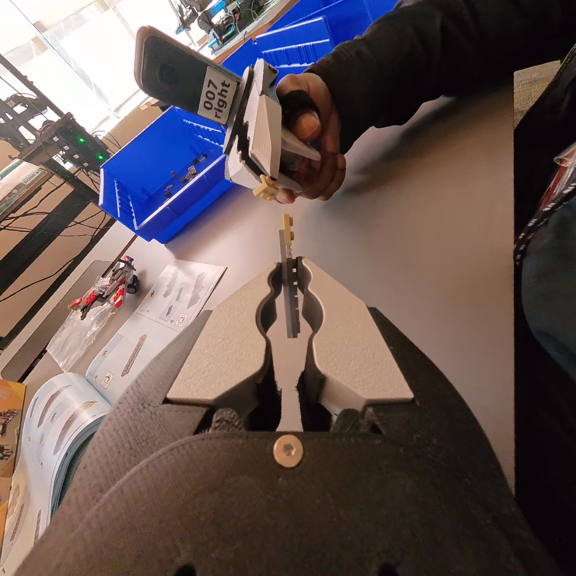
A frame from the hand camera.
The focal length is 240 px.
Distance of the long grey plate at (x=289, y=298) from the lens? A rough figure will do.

141 mm.

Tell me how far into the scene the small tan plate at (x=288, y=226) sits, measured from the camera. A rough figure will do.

135 mm.

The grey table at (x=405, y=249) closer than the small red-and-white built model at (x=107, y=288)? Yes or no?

Yes.

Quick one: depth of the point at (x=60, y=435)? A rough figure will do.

216 mm.

